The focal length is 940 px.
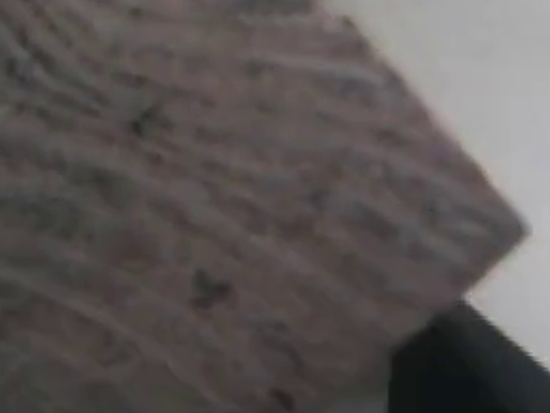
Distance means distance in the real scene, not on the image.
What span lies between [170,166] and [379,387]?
0.063m

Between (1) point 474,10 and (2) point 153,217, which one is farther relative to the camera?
(1) point 474,10

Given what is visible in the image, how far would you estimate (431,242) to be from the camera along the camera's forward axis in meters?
0.085

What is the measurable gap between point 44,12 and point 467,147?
6.9 cm

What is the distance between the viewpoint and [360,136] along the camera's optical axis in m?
0.084

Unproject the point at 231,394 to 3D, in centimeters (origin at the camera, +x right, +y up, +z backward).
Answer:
(-0.4, -1.6, -8.6)

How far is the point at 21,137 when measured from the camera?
0.084 meters

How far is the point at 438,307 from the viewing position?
3.39 inches

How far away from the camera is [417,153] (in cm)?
8.4

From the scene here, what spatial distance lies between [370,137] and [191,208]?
17 mm

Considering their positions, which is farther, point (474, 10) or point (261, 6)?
point (474, 10)

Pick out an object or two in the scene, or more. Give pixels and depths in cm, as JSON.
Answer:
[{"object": "dark-grained cube", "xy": [166, 223], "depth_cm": 8.4}]

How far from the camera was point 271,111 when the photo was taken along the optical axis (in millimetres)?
83

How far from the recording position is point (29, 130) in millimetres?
84

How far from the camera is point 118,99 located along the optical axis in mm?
83

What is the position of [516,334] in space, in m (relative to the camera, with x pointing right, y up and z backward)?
(0.032, -0.017, -0.135)
